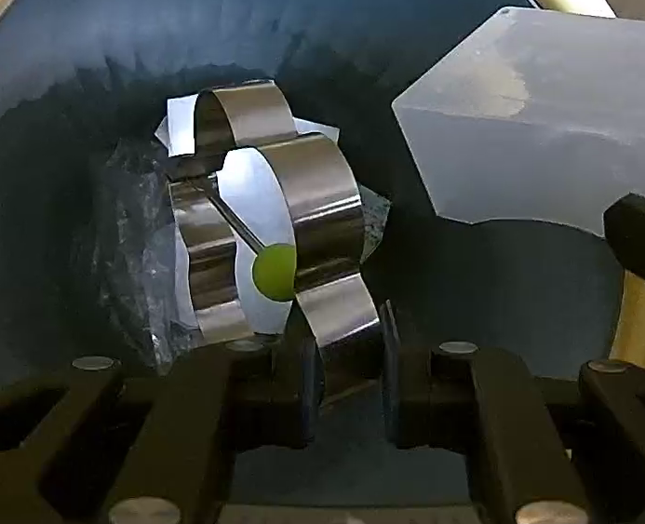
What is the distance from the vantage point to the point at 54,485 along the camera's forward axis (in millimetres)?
71

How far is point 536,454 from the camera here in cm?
7.5

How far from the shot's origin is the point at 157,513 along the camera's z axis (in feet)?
0.214

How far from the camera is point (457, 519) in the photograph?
0.211ft

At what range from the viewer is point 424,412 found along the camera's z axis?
0.329 ft

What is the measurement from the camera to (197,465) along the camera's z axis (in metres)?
0.074

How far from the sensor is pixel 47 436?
0.077m

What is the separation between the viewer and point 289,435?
4.03 inches

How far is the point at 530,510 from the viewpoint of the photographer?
0.065 m
